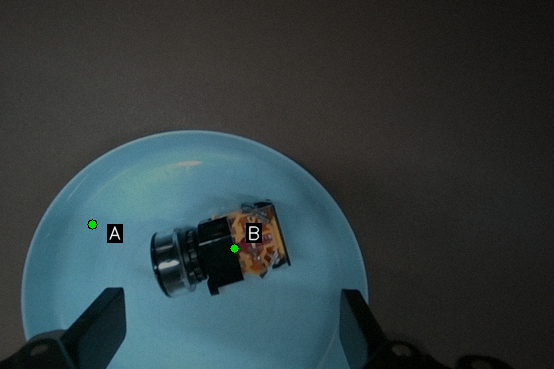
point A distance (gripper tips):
9.3 cm
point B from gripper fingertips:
2.9 cm
